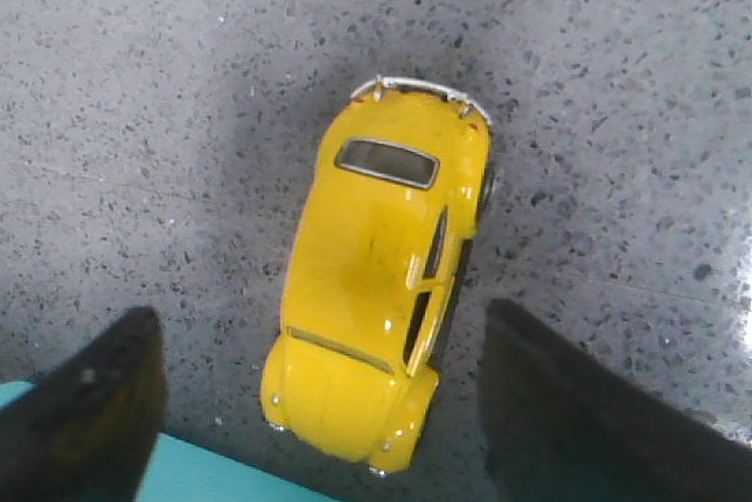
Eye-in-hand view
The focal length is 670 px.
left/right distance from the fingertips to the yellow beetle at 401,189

2.2 cm to the right

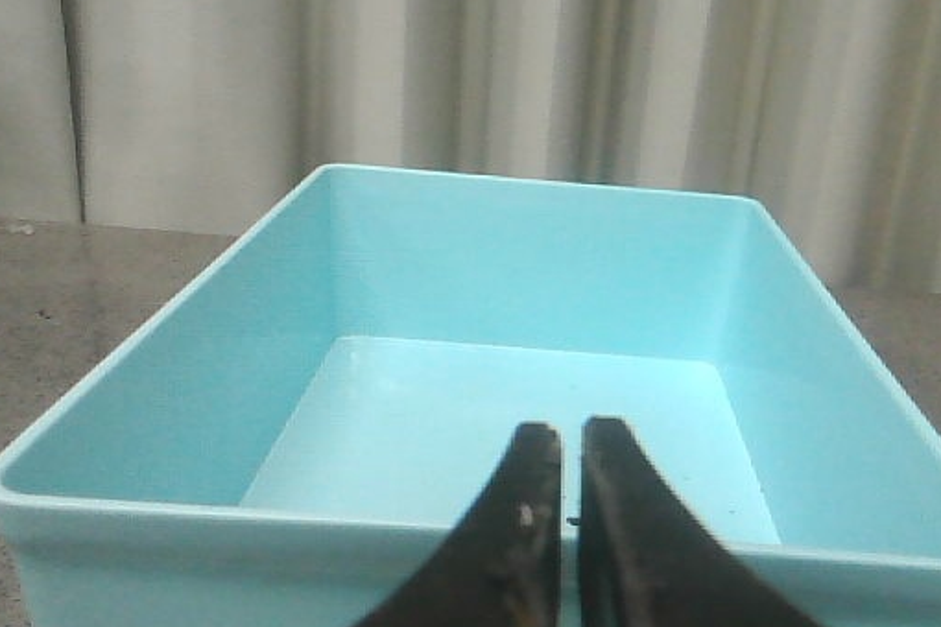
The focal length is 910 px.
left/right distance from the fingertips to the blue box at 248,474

12.8 cm to the left

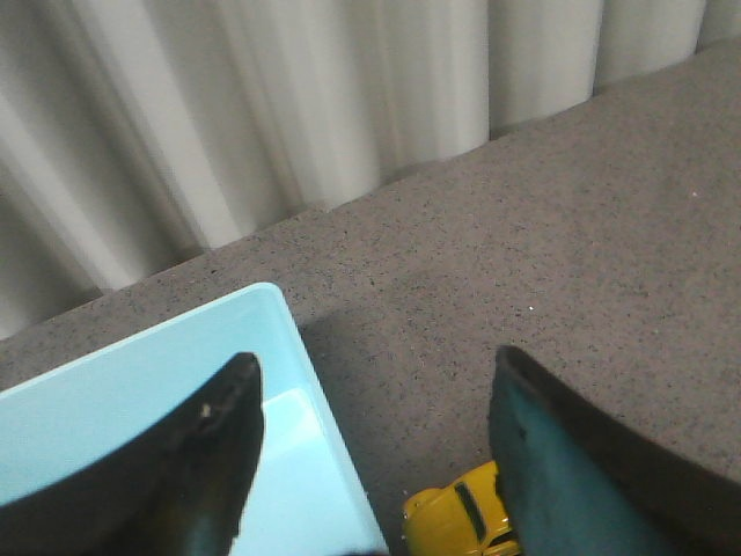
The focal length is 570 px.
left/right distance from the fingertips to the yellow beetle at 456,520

4.3 cm to the right

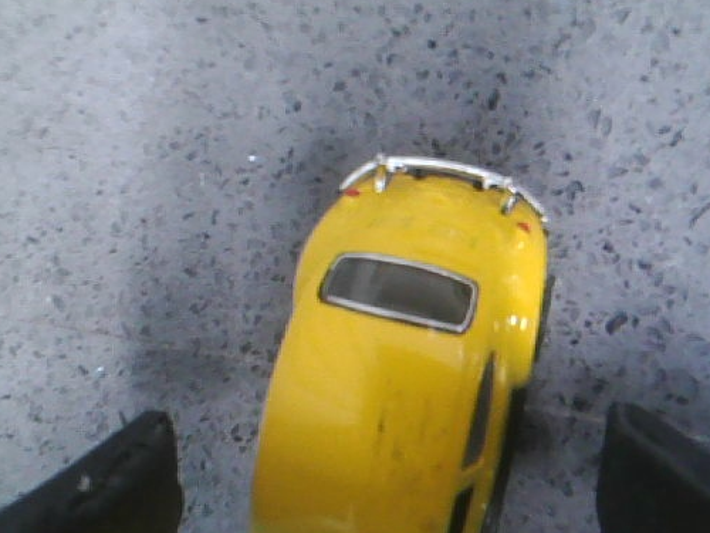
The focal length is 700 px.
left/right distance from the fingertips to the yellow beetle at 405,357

0.4 cm to the right

